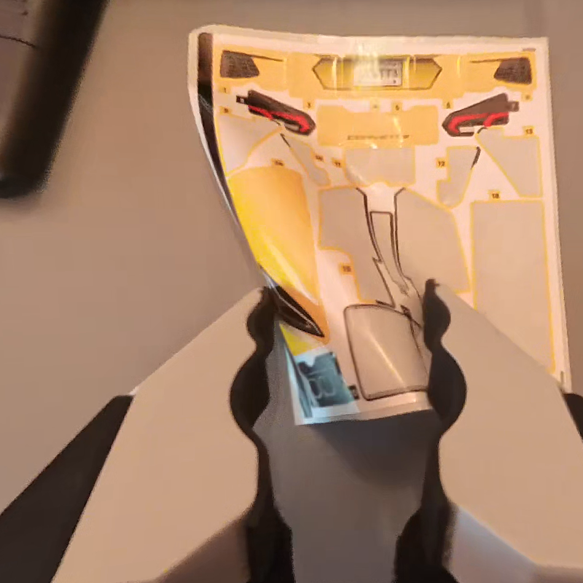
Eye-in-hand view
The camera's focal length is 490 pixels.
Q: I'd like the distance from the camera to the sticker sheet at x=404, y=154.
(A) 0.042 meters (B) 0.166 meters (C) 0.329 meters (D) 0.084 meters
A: (B) 0.166 meters
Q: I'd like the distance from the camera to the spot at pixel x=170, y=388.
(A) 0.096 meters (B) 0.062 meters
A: (A) 0.096 meters
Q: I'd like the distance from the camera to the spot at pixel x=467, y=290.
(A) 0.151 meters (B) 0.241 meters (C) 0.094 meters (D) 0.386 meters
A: (A) 0.151 meters
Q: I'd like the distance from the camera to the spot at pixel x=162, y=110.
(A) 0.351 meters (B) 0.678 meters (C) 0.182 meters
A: (C) 0.182 meters
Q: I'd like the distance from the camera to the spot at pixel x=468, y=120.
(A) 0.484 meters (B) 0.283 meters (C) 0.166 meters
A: (C) 0.166 meters
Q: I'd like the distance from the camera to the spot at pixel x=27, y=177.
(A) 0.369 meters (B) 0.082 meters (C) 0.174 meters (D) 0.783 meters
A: (C) 0.174 meters
